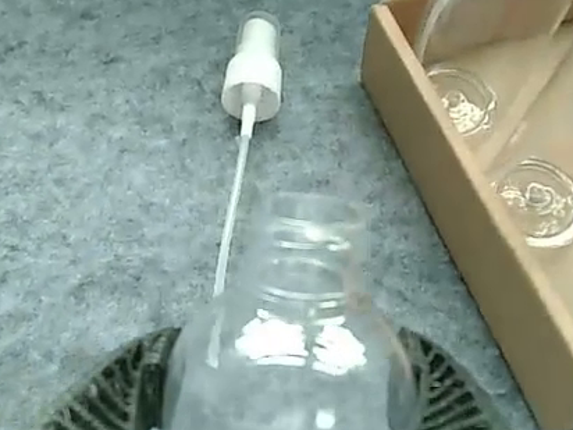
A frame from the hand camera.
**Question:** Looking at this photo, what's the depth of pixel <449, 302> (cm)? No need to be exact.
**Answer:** 23 centimetres

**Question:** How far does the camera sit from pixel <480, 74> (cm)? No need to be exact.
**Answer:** 26 centimetres

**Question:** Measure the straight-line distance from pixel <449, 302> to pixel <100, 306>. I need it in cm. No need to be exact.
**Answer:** 12 centimetres

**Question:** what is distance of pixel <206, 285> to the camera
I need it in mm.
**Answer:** 223 millimetres

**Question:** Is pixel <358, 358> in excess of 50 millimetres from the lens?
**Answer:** yes

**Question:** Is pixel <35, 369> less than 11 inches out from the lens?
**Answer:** yes

